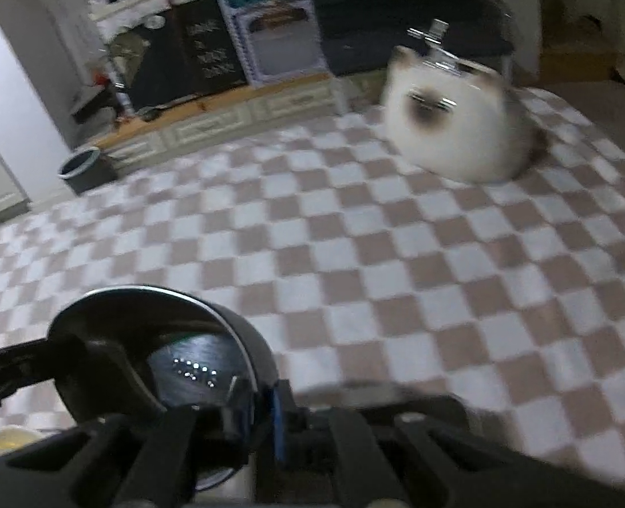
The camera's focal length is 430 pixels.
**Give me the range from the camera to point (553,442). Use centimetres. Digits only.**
23.9

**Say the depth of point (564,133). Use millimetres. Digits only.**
464

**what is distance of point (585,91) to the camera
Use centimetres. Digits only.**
191.2

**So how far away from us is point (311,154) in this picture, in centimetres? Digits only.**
51.8

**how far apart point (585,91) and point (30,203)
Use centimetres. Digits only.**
322.8

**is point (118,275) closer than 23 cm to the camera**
no

